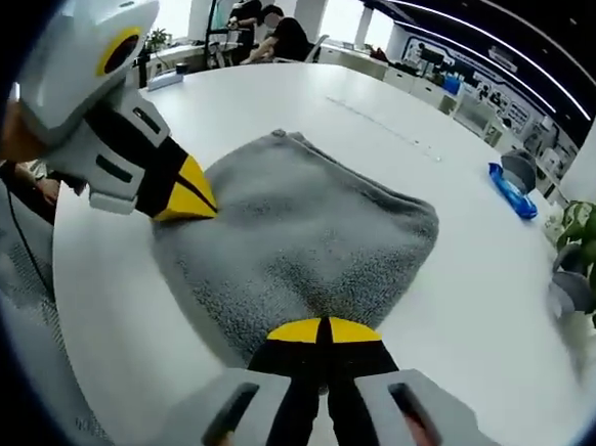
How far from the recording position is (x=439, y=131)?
46.7cm

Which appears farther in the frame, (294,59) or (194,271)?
(294,59)

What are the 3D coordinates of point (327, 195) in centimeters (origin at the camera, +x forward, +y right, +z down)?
(16.2, 2.2, -2.1)

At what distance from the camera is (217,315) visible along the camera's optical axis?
0.373 feet

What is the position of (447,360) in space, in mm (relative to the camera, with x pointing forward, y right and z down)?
(116, 115, 111)

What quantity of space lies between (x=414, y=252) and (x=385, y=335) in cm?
6.3

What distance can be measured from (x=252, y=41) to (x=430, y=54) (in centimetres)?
474.5

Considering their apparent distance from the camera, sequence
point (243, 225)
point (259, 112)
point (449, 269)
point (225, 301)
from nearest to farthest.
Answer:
point (225, 301), point (243, 225), point (449, 269), point (259, 112)

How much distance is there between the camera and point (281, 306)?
11.5 cm

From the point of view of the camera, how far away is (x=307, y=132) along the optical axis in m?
0.30

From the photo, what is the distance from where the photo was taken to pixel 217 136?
26.6cm

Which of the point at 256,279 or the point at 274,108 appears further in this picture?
the point at 274,108

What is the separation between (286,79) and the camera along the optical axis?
0.52 meters

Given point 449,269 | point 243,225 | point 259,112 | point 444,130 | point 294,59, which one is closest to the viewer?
point 243,225

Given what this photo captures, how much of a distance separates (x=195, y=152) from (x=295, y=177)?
15.0 cm

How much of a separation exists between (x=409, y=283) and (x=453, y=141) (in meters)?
0.53

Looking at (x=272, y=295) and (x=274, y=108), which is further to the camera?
(x=274, y=108)

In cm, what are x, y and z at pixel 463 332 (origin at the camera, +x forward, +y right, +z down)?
(13.1, 14.3, 9.9)

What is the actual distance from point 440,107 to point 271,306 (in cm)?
273.1

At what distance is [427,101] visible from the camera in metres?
1.87

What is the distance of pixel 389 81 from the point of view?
82.06 inches

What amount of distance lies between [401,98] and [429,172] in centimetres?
53.2

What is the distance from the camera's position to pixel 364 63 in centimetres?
253.1
